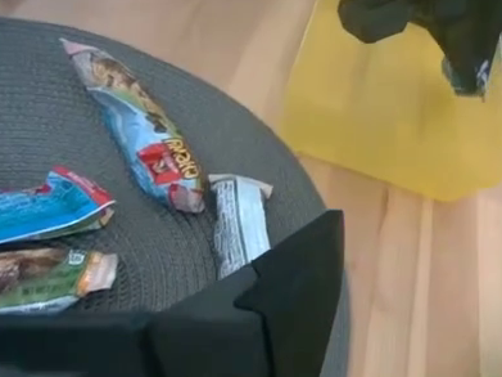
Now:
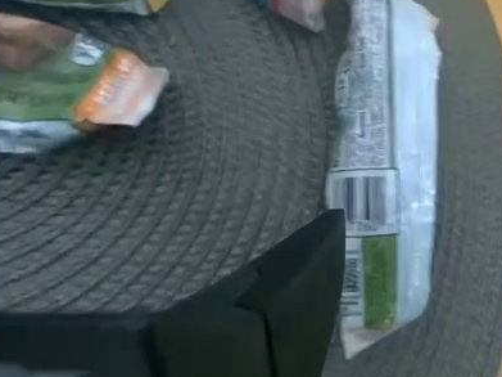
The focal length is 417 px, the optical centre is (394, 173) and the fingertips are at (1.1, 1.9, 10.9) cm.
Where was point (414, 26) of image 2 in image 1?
[249, 198]
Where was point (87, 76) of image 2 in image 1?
[78, 270]
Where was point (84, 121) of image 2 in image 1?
[81, 292]
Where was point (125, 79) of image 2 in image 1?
[98, 266]
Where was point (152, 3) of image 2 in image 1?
[102, 221]
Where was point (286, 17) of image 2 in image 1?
[181, 209]
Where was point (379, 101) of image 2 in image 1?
[236, 243]
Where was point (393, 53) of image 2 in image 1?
[240, 217]
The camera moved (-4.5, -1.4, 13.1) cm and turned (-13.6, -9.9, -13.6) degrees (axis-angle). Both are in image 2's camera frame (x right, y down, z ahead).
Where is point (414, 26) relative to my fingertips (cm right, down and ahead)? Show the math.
Match in image 1: (249, 198)
Lens distortion: small
Corrected for the turn = (249, 198) rotated by (13.6, 9.9, 13.6) degrees = (333, 74)
Shift in x = 333 - 414 = -81 px
Pixels from centre = 333 - 394 = -61 px
Depth = (focal length * move right - pixels from centre * move ahead) / shift = (417 * (-4.5) - (-61) * 13.1) / (-81) = (-1876.5 - (-799.1)) / (-81) = -1077.4 / (-81) = 13.3 cm
Right of the camera = (x - centre x) * depth / focal length = (414 - 394) * 13.3 / 417 = 0.6 cm
Down from the camera = (y - centre y) * depth / focal length = (26 - 173) * 13.3 / 417 = -4.7 cm
From the fingertips = (right, down, depth) - fingertips = (0.6, -4.7, 13.3) - (1.1, 1.9, 10.9) = (-0.5, -6.6, 2.4) cm
Would the fingertips close on that exact spot? no
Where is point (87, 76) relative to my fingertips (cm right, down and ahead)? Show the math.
Match in image 1: (78, 270)
Lens distortion: small
Corrected for the turn = (78, 270) rotated by (13.6, 9.9, 13.6) degrees = (179, 105)
Shift in x = 179 - 87 = 92 px
Pixels from centre = 179 - 394 = -215 px
Depth = (focal length * move right - pixels from centre * move ahead) / shift = (417 * (-4.5) - (-215) * 13.1) / 92 = (-1876.5 - (-2816.5)) / 92 = 940 / 92 = 10.2 cm
Right of the camera = (x - centre x) * depth / focal length = (87 - 394) * 10.2 / 417 = -7.5 cm
Down from the camera = (y - centre y) * depth / focal length = (76 - 173) * 10.2 / 417 = -2.4 cm
From the fingertips = (right, down, depth) - fingertips = (-7.5, -2.4, 10.2) - (1.1, 1.9, 10.9) = (-8.6, -4.3, -0.7) cm
Would the fingertips close on that exact spot? no
